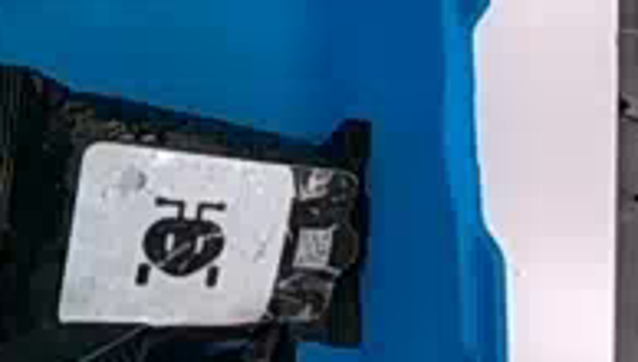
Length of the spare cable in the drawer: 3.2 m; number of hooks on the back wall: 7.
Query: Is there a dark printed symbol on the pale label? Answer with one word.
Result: Yes
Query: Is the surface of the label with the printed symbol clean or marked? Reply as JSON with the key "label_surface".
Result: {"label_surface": "marked"}
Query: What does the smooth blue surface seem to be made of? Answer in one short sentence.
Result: It seems to be made of plastic.
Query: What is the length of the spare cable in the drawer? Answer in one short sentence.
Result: The spare cable in the drawer is 3.2 m long.
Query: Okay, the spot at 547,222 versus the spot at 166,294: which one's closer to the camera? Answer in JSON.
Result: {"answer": "spot at 166,294"}
